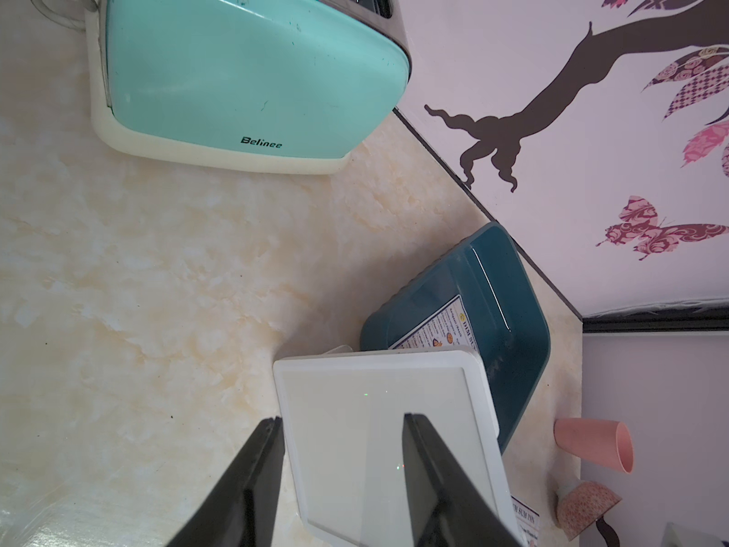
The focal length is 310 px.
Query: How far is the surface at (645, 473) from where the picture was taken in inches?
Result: 28.0 inches
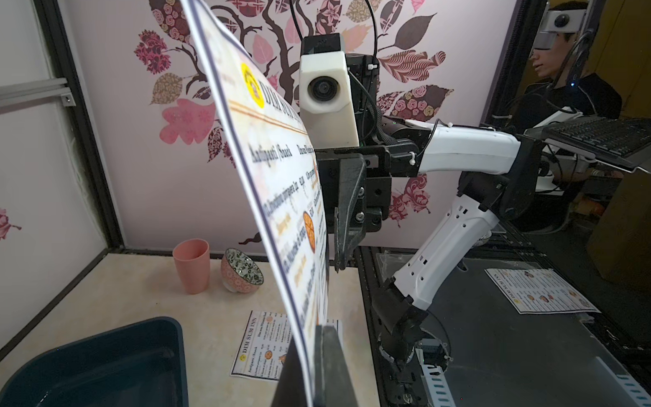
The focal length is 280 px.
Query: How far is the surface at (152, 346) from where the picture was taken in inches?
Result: 21.4 inches
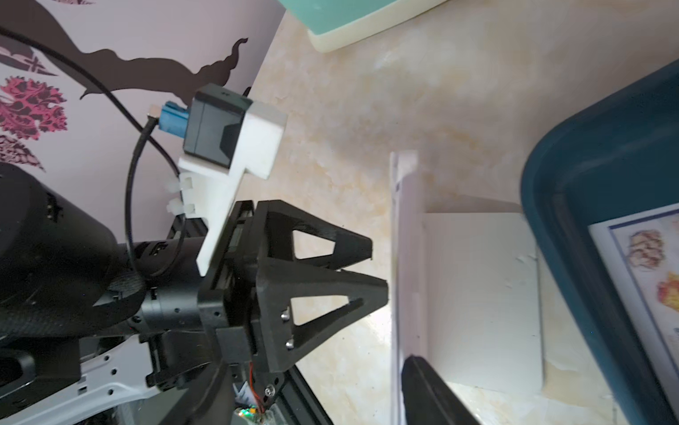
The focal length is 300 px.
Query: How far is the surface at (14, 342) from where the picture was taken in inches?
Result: 5.9 inches
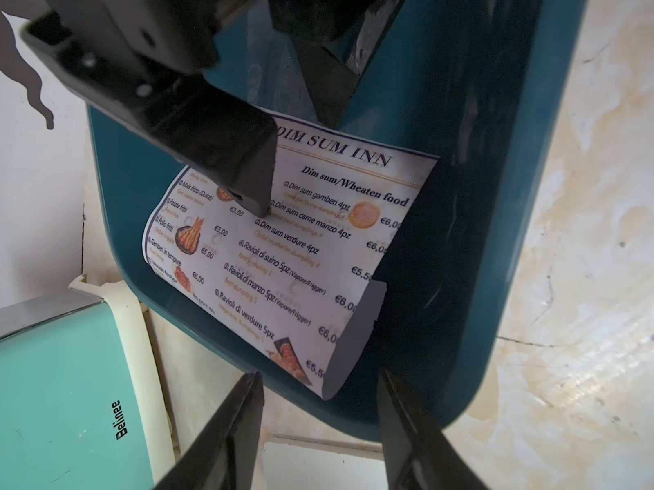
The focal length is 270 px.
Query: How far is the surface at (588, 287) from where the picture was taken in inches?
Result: 4.8 inches
